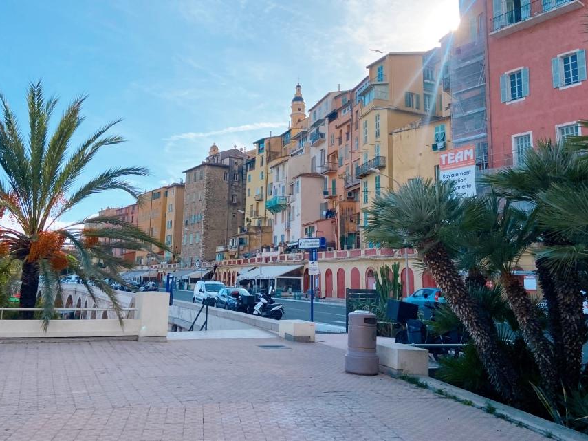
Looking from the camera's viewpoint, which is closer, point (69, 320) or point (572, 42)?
point (69, 320)

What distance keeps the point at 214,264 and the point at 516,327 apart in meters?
65.8

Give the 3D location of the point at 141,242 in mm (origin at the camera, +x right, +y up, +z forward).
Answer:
(-3991, -576, 13568)

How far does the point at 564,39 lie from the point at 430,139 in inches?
585

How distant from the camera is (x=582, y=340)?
7.51 meters

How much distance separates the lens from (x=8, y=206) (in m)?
12.1

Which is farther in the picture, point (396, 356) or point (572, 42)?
point (572, 42)

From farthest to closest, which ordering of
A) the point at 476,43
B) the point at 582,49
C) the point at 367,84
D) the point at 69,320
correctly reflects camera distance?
1. the point at 367,84
2. the point at 476,43
3. the point at 582,49
4. the point at 69,320

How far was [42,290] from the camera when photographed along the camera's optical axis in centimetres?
1154

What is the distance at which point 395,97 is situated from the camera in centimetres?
4939

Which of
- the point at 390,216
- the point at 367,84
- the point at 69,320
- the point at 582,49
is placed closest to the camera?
the point at 390,216

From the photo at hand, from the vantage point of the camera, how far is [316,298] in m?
46.5

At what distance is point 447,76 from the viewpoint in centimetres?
3901

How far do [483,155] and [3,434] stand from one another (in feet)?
100

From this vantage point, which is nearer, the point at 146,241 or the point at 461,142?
the point at 146,241

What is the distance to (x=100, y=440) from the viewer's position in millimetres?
4713

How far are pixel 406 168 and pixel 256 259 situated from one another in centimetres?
2449

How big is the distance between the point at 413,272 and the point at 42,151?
31734mm

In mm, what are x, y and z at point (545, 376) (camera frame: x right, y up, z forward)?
(3638, -2261, 7399)

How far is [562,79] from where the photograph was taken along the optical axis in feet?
90.3

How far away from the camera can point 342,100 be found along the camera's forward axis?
64.3 m

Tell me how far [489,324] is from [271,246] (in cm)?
6349

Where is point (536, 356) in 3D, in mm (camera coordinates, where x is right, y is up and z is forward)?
(3566, -1999, 7502)
